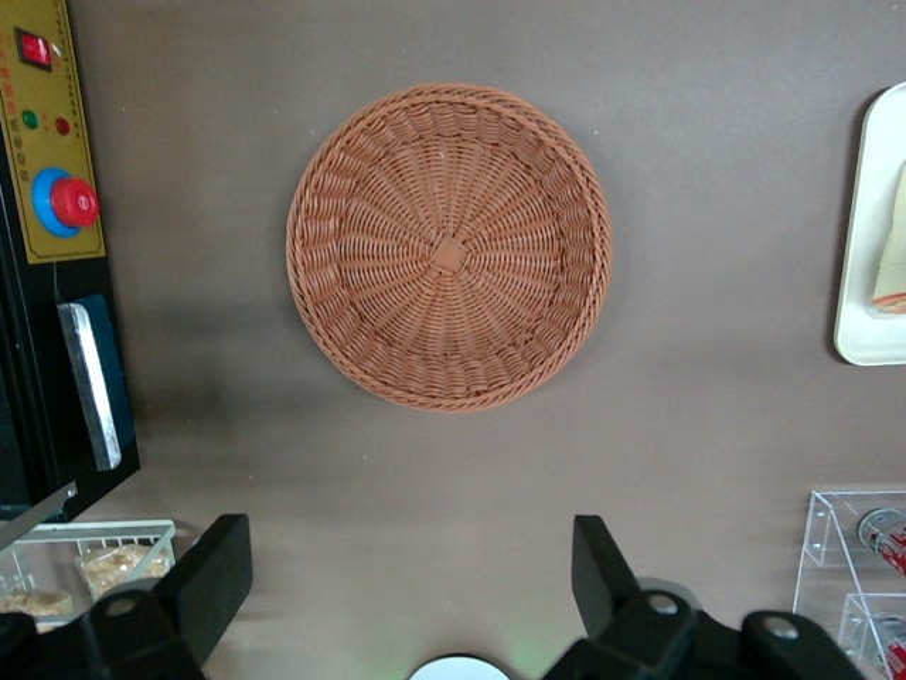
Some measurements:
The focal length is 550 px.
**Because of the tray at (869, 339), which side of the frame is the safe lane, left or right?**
left

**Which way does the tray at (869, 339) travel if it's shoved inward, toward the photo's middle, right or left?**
left

